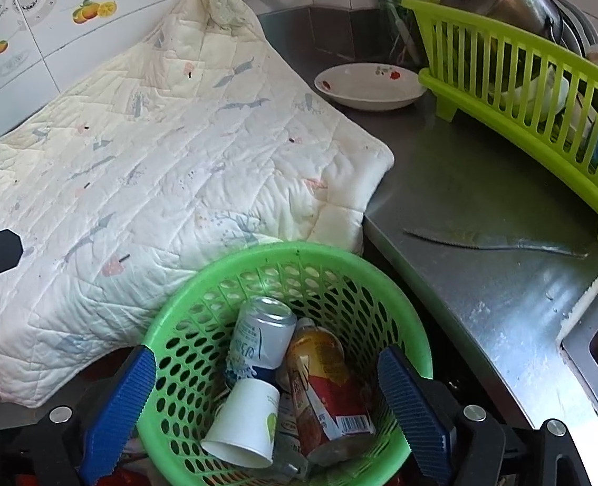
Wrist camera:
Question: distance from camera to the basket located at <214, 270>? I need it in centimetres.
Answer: about 33.5 cm

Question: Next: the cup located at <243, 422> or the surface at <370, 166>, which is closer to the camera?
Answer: the cup located at <243, 422>

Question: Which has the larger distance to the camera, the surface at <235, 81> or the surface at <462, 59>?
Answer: the surface at <235, 81>

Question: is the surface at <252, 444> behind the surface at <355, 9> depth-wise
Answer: no

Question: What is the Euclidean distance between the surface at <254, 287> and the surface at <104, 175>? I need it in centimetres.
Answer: about 30.7 cm

